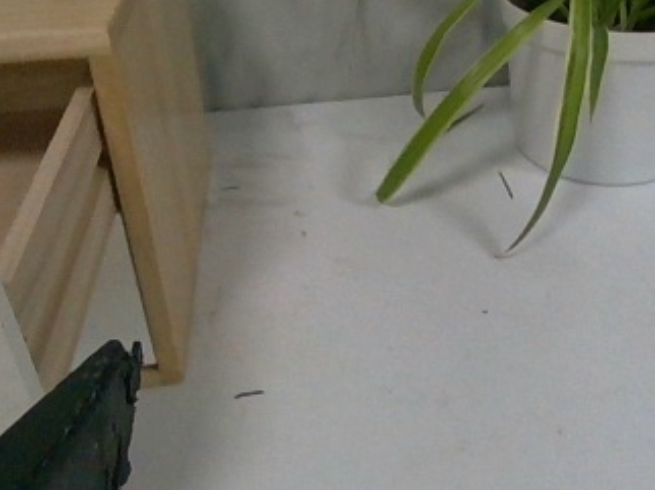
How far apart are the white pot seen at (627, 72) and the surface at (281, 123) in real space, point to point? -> ~29.4 centimetres
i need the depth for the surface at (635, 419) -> ~42.4 centimetres
